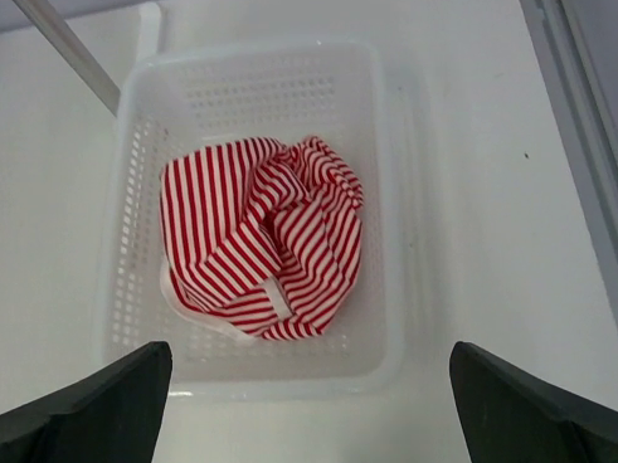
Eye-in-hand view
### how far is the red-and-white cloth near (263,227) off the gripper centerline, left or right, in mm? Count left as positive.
42

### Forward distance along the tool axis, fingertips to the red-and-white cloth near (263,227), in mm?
238

